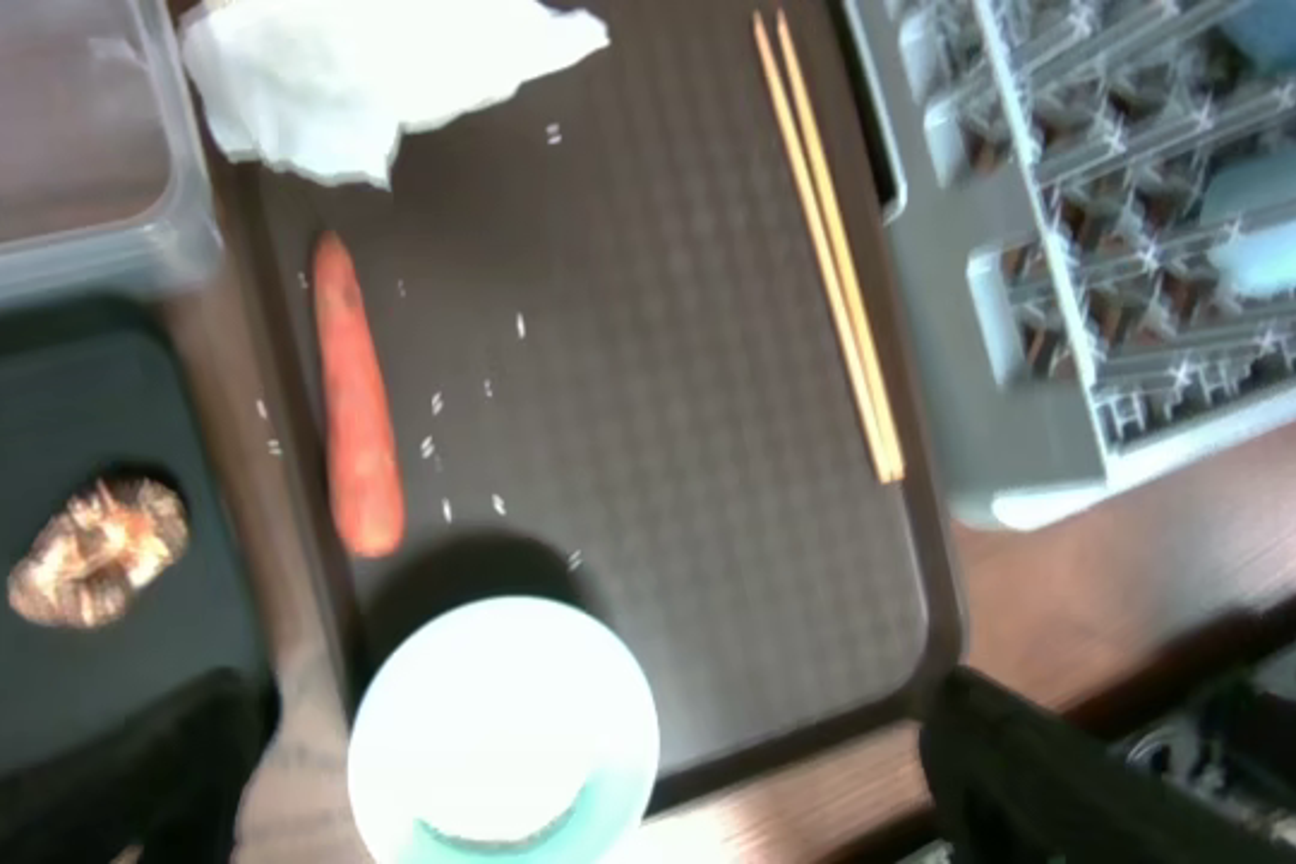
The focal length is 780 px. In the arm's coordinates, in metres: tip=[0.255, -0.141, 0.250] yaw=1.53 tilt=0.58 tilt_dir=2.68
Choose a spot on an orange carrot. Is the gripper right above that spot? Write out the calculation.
Orange carrot: pixel (363, 464)
Spot straight below the gripper: (434, 546)
Gap right in the image ≈ -0.030 m
Gap up in the image ≈ 0.035 m
Image right, in the arm's axes = (cos(yaw), sin(yaw)) = (cos(1.53), sin(1.53)) = (0.041, 0.999)
Image up, in the arm's axes = (-sin(yaw), cos(yaw)) = (-0.999, 0.041)
Move = gap right × image right + gap up × image up = -0.030 × (0.041, 0.999) + 0.035 × (-0.999, 0.041) = (-0.036, -0.029) m
Target = tip + move = (0.255, -0.141) + (-0.036, -0.029) = (0.219, -0.170) m
Distance to move = √((-0.036)² + (-0.029)²) = 0.046 m
Lined up (within 0.02 m)? 0.046 ≥ 0.02, so no
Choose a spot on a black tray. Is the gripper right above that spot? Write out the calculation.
Black tray: pixel (589, 219)
Spot straight below the gripper: (434, 546)
Gap right in the image ≈ 0.067 m
Gap up in the image ≈ 0.152 m
Image right, in the arm's axes = (cos(yaw), sin(yaw)) = (cos(1.53), sin(1.53)) = (0.041, 0.999)
Image up, in the arm's axes = (-sin(yaw), cos(yaw)) = (-0.999, 0.041)
Move = gap right × image right + gap up × image up = 0.067 × (0.041, 0.999) + 0.152 × (-0.999, 0.041) = (-0.149, 0.073) m
Target = tip + move = (0.255, -0.141) + (-0.149, 0.073) = (0.106, -0.068) m
Distance to move = √((-0.149)² + 0.073²) = 0.166 m
Lined up (within 0.02 m)? 0.166 ≥ 0.02, so no
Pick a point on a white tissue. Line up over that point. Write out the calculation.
White tissue: pixel (327, 75)
Spot straight below the gripper: (434, 546)
Gap right in the image ≈ -0.050 m
Gap up in the image ≈ 0.188 m
Image right, in the arm's axes = (cos(yaw), sin(yaw)) = (cos(1.53), sin(1.53)) = (0.041, 0.999)
Image up, in the arm's axes = (-sin(yaw), cos(yaw)) = (-0.999, 0.041)
Move = gap right × image right + gap up × image up = -0.050 × (0.041, 0.999) + 0.188 × (-0.999, 0.041) = (-0.190, -0.042) m
Target = tip + move = (0.255, -0.141) + (-0.190, -0.042) = (0.065, -0.183) m
Distance to move = √((-0.190)² + (-0.042)²) = 0.195 m
Lined up already (within 0.02 m)? 0.195 ≥ 0.02, so no
